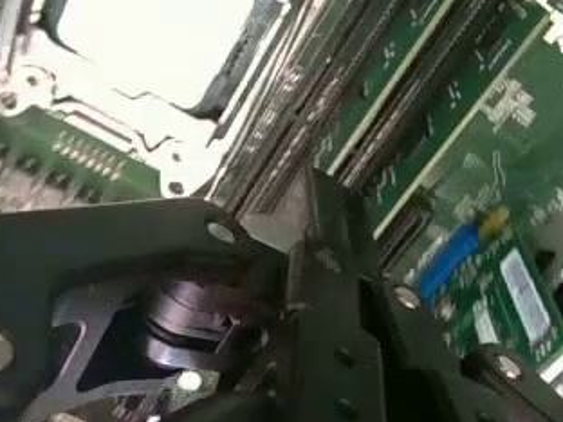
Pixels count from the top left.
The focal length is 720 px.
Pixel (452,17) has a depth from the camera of 8 inches.
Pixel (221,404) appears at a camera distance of 3 inches.
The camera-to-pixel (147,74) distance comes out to 8 inches.
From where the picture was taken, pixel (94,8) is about 8 inches away.
